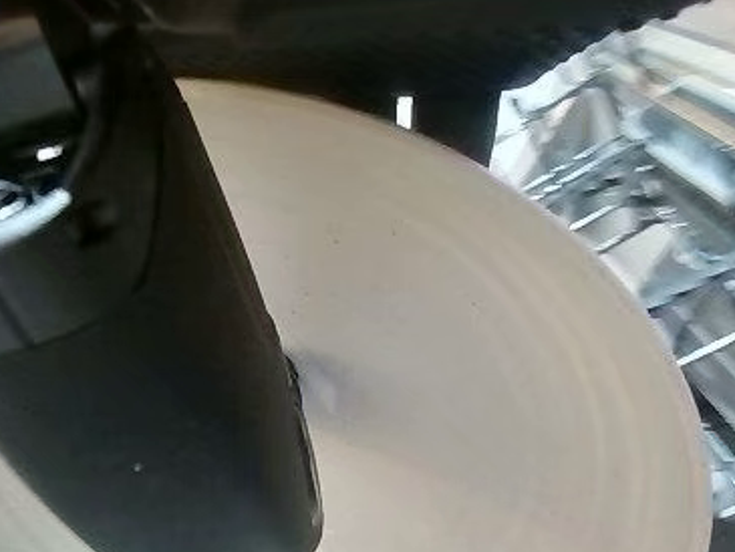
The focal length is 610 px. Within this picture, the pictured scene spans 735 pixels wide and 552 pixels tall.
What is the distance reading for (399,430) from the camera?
0.145 metres

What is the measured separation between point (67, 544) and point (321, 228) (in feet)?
0.397

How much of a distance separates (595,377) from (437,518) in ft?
0.186

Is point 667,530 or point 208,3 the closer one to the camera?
point 208,3

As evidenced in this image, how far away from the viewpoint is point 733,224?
33.6 cm

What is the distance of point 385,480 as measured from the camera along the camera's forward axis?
0.499ft

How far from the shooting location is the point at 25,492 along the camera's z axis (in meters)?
0.152

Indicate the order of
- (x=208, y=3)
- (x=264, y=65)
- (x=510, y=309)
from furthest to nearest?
(x=510, y=309) > (x=264, y=65) > (x=208, y=3)

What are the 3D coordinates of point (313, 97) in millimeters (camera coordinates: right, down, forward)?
(-8, -26, 95)

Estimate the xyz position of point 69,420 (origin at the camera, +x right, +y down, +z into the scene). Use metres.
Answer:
(-0.030, 0.014, 0.057)

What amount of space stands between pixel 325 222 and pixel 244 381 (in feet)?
0.170

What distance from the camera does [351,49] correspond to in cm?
7.0

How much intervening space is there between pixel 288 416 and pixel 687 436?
0.086m

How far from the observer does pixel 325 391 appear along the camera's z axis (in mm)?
146

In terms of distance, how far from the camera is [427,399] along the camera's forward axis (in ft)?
0.456

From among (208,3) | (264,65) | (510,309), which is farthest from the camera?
(510,309)

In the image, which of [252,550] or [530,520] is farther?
[530,520]

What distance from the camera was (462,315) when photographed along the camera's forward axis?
0.124 metres

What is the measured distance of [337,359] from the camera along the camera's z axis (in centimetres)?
14.0

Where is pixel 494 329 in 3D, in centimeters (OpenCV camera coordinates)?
(2.4, 1.1, 12.3)

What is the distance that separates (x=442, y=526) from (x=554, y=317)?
0.220 feet

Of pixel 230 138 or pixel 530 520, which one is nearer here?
pixel 230 138
